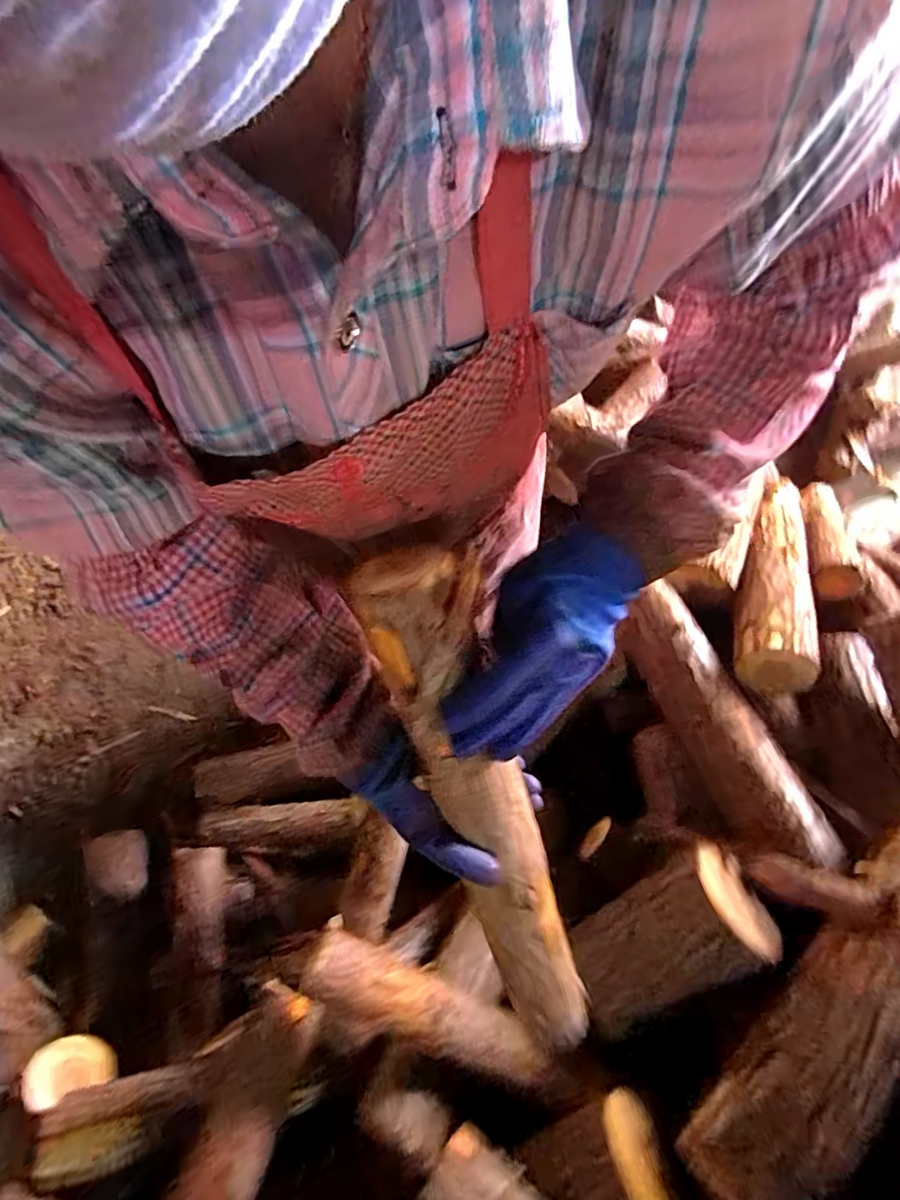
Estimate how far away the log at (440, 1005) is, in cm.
65.2
